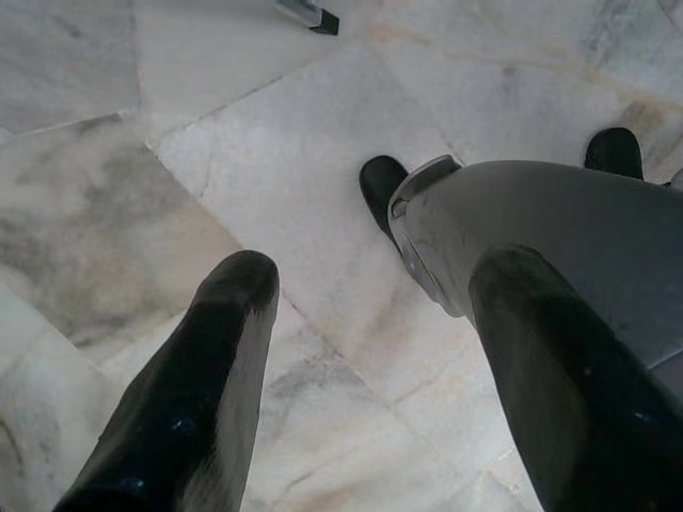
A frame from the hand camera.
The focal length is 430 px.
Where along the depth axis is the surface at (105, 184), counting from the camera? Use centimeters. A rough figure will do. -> Approximately 58cm
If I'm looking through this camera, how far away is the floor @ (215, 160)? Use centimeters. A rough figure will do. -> Approximately 57cm
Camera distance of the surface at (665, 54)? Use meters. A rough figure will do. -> Approximately 0.55m
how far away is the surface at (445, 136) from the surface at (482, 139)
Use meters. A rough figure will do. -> Approximately 0.05m
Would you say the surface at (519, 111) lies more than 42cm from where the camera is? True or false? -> True
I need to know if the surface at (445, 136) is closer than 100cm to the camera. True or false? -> True
